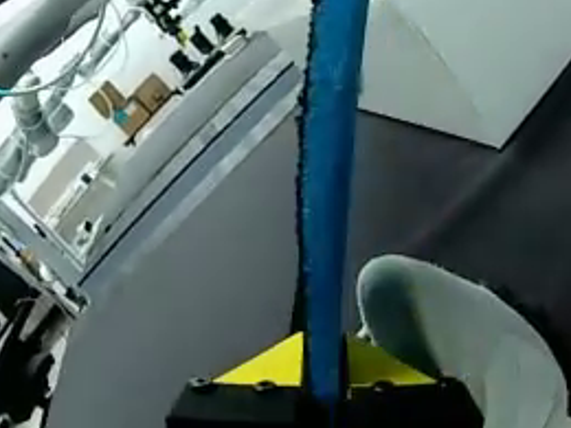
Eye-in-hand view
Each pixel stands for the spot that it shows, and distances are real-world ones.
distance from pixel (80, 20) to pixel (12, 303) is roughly 187.2 centimeters
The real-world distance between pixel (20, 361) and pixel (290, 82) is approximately 274.4 centimeters.
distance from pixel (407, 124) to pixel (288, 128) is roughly 28.7 centimeters
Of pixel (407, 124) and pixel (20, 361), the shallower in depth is pixel (407, 124).
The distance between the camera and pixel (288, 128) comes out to 69.2 centimeters.
